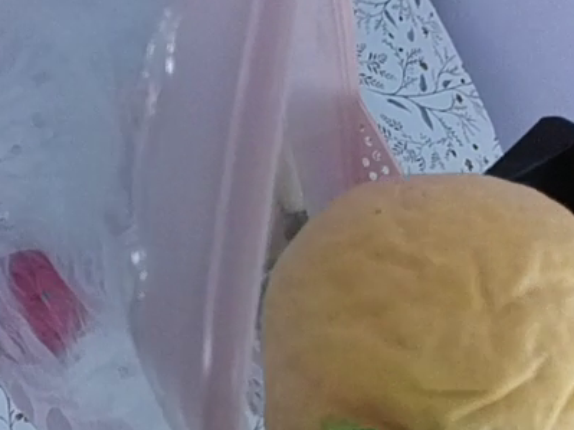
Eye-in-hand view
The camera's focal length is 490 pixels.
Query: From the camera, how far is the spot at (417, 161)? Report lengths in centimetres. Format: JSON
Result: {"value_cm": 57.7}
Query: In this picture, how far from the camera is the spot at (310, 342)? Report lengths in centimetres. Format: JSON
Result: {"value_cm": 7.0}
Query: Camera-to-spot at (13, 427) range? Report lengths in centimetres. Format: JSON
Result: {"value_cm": 28.7}
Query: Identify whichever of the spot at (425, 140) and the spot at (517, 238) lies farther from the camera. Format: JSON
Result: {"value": "spot at (425, 140)"}
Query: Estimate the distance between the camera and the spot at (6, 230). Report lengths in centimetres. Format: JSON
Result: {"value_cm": 28.7}
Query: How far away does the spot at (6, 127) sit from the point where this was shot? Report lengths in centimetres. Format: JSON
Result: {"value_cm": 30.1}
